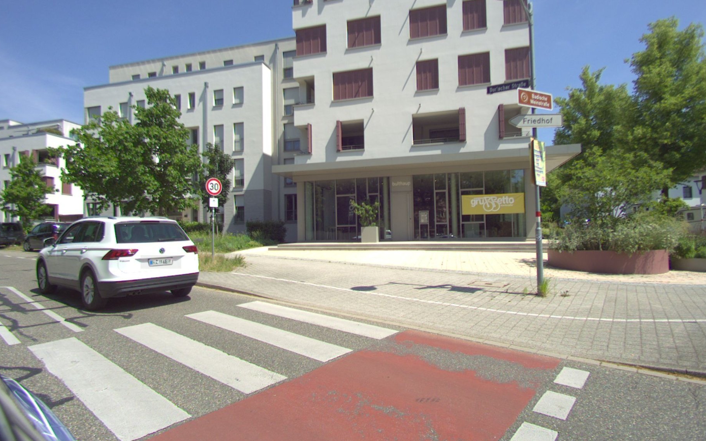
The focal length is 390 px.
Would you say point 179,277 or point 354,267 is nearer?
point 179,277

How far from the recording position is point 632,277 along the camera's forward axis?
31.4ft

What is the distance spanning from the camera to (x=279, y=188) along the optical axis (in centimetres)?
3129

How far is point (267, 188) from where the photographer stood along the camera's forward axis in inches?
1221

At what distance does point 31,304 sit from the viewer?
7183 millimetres

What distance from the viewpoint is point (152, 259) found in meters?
6.21

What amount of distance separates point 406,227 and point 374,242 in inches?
87.4

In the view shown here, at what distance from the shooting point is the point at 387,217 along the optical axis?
2131 cm

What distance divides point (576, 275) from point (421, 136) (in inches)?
600

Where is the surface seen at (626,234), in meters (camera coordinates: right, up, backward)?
(7.21, -0.34, -10.35)

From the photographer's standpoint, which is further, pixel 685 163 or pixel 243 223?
pixel 243 223

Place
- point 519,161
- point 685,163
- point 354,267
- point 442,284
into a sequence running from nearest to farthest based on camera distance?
point 442,284, point 354,267, point 519,161, point 685,163

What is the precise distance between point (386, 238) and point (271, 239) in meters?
8.49

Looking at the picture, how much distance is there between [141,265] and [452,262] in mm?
10085

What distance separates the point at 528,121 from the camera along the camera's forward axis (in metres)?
7.57

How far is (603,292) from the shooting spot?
25.3 ft

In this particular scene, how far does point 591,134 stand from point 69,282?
3452cm

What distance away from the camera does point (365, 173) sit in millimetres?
21411

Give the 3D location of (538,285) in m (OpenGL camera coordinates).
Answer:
(4.10, -1.39, -8.66)

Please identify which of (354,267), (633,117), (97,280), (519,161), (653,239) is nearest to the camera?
(97,280)

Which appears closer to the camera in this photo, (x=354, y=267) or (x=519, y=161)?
(x=354, y=267)

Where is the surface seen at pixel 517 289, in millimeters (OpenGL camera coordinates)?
(3430, -1385, -8140)

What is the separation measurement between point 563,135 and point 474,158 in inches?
808
